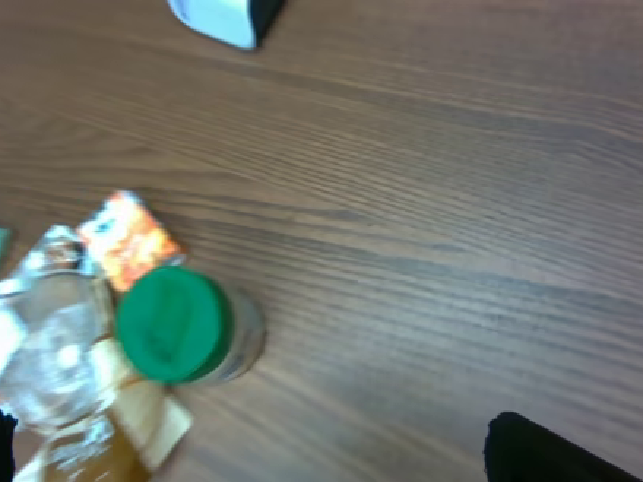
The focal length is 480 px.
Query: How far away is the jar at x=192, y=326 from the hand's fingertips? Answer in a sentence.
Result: The separation between the fingertips and the jar at x=192, y=326 measures 170 millimetres.
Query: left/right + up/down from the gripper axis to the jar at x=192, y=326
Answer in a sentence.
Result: Aligning the claw with the jar at x=192, y=326 in the gripper frame takes 38 millimetres left and 70 millimetres down.
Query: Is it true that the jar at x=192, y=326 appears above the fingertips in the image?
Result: Yes.
